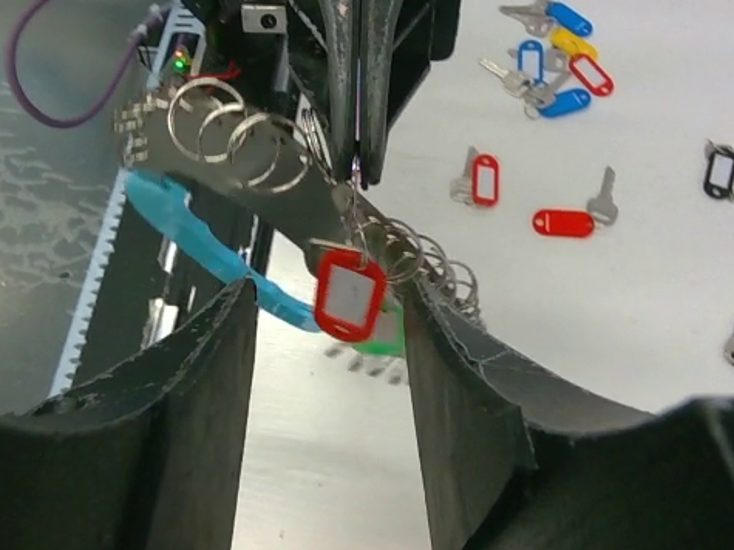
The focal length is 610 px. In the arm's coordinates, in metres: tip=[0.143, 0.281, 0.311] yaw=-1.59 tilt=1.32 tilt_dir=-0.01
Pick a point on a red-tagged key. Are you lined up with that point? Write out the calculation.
Red-tagged key: at (350, 294)
Where the gripper would land if lowered vertically: (333, 315)
Offset right in the image ≈ 0.005 m
Offset up in the image ≈ 0.006 m
Image right, in the arm's axes = (cos(yaw), sin(yaw)) = (cos(-1.59), sin(-1.59)) = (-0.019, -1.000)
Image up, in the arm's axes = (-sin(yaw), cos(yaw)) = (1.000, -0.019)
Move = offset right * image right + offset up * image up = 0.005 * (-0.019, -1.000) + 0.006 * (1.000, -0.019) = (0.006, -0.005) m
Goal = tip + move = (0.143, 0.281) + (0.006, -0.005) = (0.149, 0.276) m
Distance to move = sqrt(0.006^2 + (-0.005)^2) = 0.008 m
Lined up (within 0.02 m)? 0.008 < 0.02, so yes
